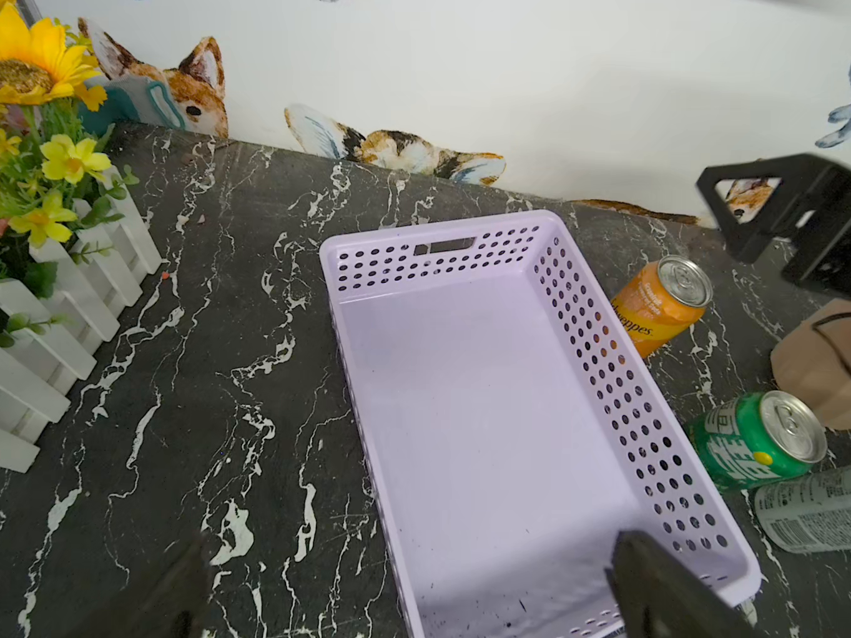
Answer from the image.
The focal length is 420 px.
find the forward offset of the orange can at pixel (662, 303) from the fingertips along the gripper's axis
The along-axis distance from the fingertips to the orange can at pixel (662, 303) works out to 29.1 cm.

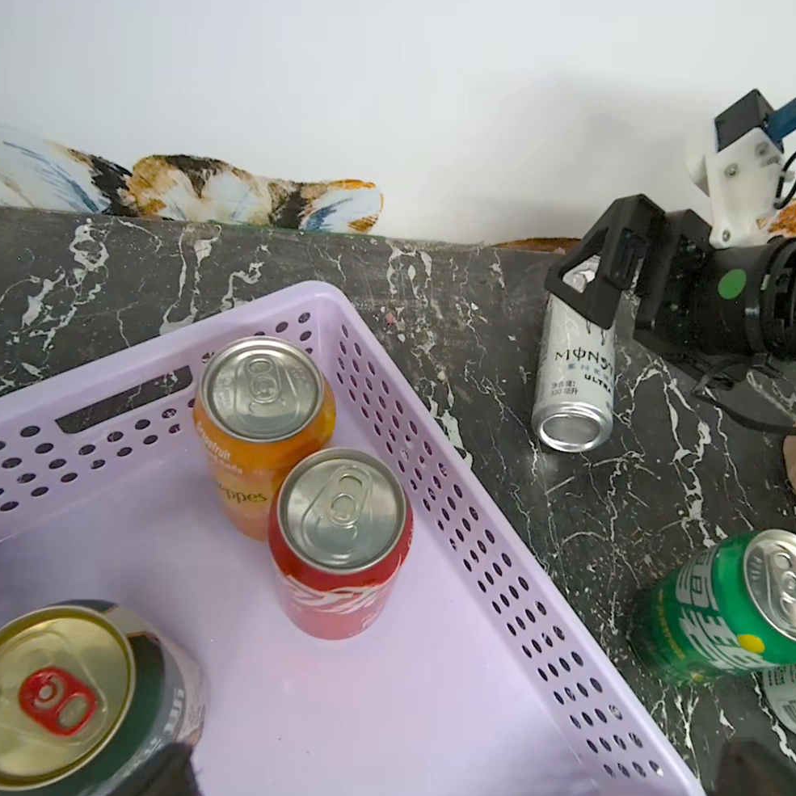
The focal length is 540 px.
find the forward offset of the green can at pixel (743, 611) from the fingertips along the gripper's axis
The along-axis distance from the fingertips to the green can at pixel (743, 611) works out to 14.4 cm.

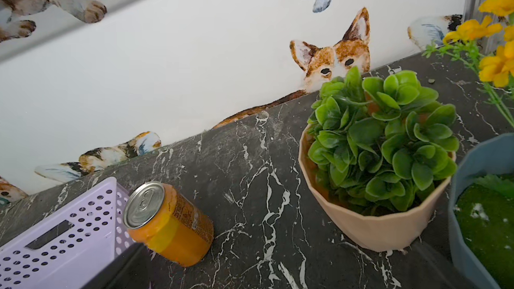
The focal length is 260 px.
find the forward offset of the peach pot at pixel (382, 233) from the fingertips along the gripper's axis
The along-axis distance from the fingertips to the peach pot at pixel (382, 233) works out to 9.6 cm.

